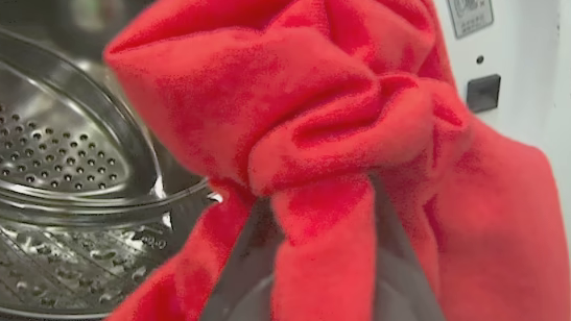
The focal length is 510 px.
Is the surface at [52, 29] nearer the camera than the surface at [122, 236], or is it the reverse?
The surface at [52, 29], I think.
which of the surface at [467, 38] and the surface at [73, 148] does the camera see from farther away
Probably the surface at [73, 148].
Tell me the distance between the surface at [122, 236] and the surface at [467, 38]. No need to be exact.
Best guess: 20 in.
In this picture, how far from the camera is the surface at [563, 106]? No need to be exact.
Around 12 in.
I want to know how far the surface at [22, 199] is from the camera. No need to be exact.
I'd estimate 26 in.
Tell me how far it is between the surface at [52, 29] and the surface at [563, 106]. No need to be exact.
It's about 20 in.
